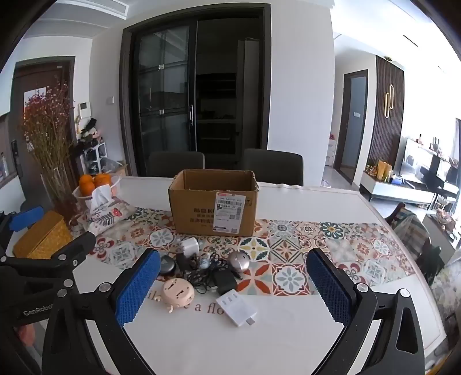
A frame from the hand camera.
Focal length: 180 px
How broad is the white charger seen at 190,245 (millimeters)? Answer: 48 millimeters
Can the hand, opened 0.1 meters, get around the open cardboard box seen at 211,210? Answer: no
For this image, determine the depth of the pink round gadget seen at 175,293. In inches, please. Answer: 12.2 inches
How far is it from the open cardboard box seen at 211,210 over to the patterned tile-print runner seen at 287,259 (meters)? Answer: 0.245 meters
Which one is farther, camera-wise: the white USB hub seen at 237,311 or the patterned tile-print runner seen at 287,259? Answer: the patterned tile-print runner
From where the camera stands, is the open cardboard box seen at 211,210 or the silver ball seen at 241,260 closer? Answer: the silver ball
